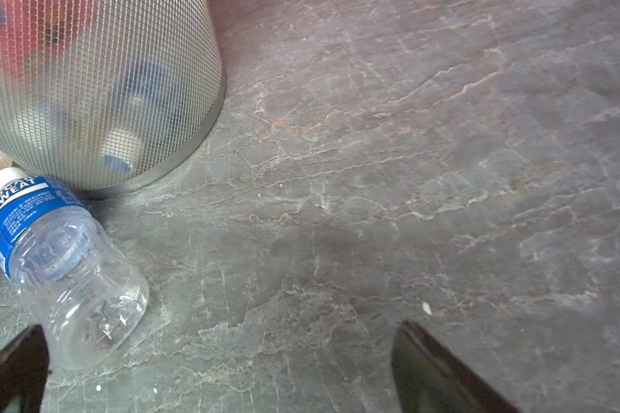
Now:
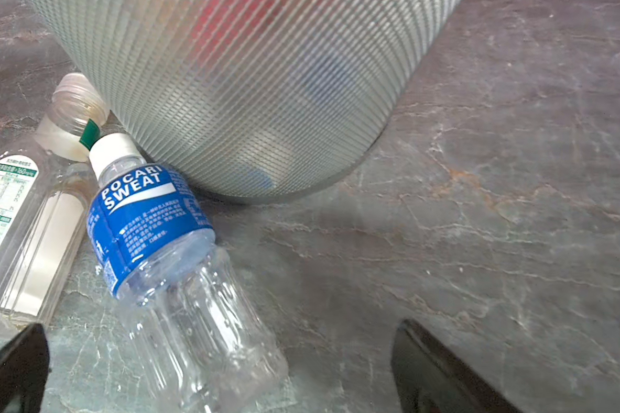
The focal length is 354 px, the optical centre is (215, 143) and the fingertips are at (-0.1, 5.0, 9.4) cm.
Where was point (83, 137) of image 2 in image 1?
out of view
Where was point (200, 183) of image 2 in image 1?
[81, 185]
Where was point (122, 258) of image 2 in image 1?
[6, 241]
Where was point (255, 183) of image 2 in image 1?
[118, 170]
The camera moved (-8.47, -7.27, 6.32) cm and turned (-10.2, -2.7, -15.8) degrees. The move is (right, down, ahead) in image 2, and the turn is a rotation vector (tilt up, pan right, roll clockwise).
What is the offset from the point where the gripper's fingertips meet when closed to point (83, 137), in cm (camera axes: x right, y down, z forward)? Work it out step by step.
In image 1: out of view, so can't triangulate
Depth by eye ~ 24.4 cm
Right of the camera = (x - centre x) * depth / focal length = (83 - 215) * 24.4 / 354 = -9.1 cm
Down from the camera = (y - centre y) * depth / focal length = (137 - 143) * 24.4 / 354 = -0.4 cm
Offset = (right, down, depth) - fingertips = (-9.1, -0.4, 24.4) - (-0.1, 5.0, 9.4) = (-9.0, -5.4, 15.0) cm
Would the fingertips close on that exact spot? no
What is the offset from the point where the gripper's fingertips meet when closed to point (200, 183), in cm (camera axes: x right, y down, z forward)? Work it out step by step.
In image 1: (81, 185)
Lens distortion: small
Corrected for the turn = (81, 185) rotated by (10.2, 2.7, 15.8) degrees = (101, 87)
Shift in x = 101 - 200 = -99 px
Pixels from centre = 101 - 215 = -114 px
Depth = (focal length * move right - pixels from centre * move ahead) / shift = (354 * (-8.47) - (-114) * 6.32) / (-99) = (-2998.38 - (-720.48)) / (-99) = -2277.9 / (-99) = 23.0 cm
Right of the camera = (x - centre x) * depth / focal length = (200 - 215) * 23.0 / 354 = -1.0 cm
Down from the camera = (y - centre y) * depth / focal length = (183 - 143) * 23.0 / 354 = 2.6 cm
Offset = (right, down, depth) - fingertips = (-1.0, 2.6, 23.0) - (-0.1, 5.0, 9.4) = (-0.9, -2.4, 13.6) cm
Would the fingertips close on that exact spot? no
